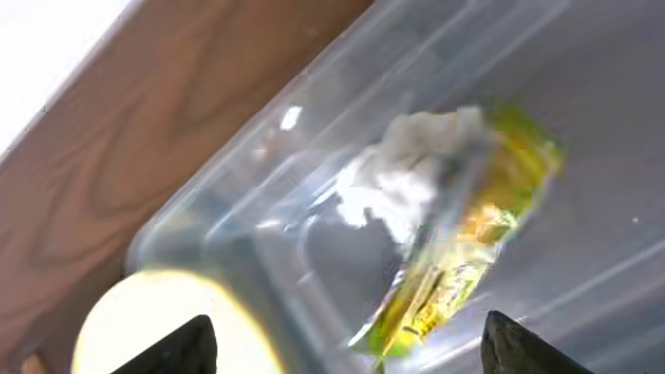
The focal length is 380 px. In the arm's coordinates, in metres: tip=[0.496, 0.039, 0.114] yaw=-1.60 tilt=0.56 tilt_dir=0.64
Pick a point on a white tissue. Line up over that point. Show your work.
White tissue: pixel (409, 175)
Spot straight below the gripper: (410, 285)
Error right in the picture ≈ 0.001 m
Error up in the picture ≈ 0.050 m
Picture right, in the arm's axes = (cos(yaw), sin(yaw)) = (cos(-1.60), sin(-1.60)) = (-0.029, -1.000)
Picture up, in the arm's axes = (-sin(yaw), cos(yaw)) = (1.000, -0.029)
Move = error right × picture right + error up × picture up = 0.001 × (-0.029, -1.000) + 0.050 × (1.000, -0.029) = (0.050, -0.002) m
New position = tip + move = (0.496, 0.039) + (0.050, -0.002) = (0.546, 0.037) m
Length of the move = √(0.050² + (-0.002)²) = 0.050 m
Already lined up (within 0.02 m)? 0.050 ≥ 0.02, so no
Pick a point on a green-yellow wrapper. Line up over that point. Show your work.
Green-yellow wrapper: pixel (461, 275)
Spot straight below the gripper: (410, 285)
Error right in the picture ≈ 0.022 m
Error up in the picture ≈ 0.005 m
Picture right, in the arm's axes = (cos(yaw), sin(yaw)) = (cos(-1.60), sin(-1.60)) = (-0.029, -1.000)
Picture up, in the arm's axes = (-sin(yaw), cos(yaw)) = (1.000, -0.029)
Move = error right × picture right + error up × picture up = 0.022 × (-0.029, -1.000) + 0.005 × (1.000, -0.029) = (0.004, -0.022) m
New position = tip + move = (0.496, 0.039) + (0.004, -0.022) = (0.500, 0.017) m
Length of the move = √(0.004² + (-0.022)²) = 0.022 m
Already lined up (within 0.02 m)? 0.022 ≥ 0.02, so no
